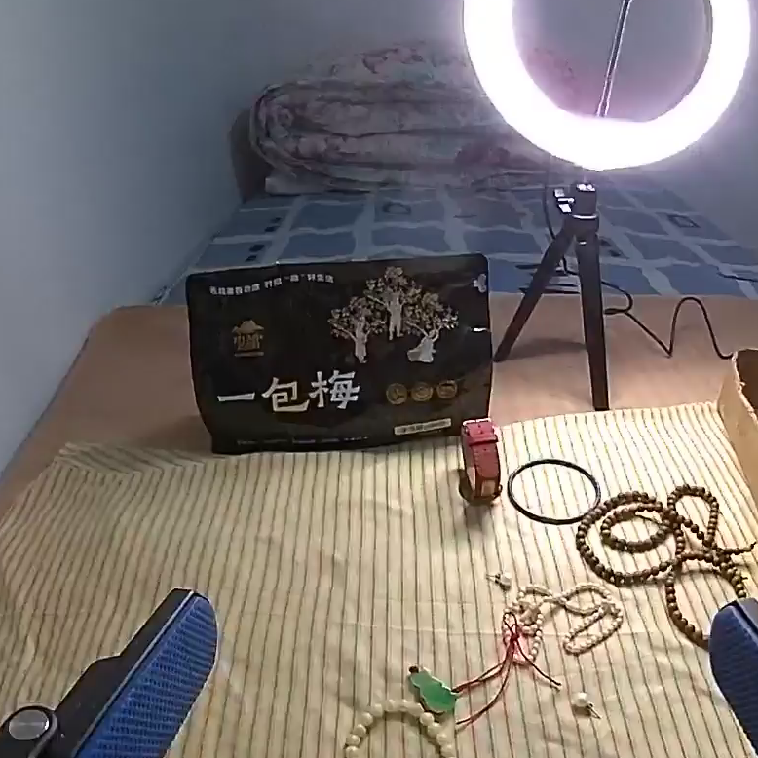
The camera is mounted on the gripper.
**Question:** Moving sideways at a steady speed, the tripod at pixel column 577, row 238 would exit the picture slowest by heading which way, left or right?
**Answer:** left

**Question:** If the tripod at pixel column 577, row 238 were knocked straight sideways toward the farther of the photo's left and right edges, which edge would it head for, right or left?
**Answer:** left

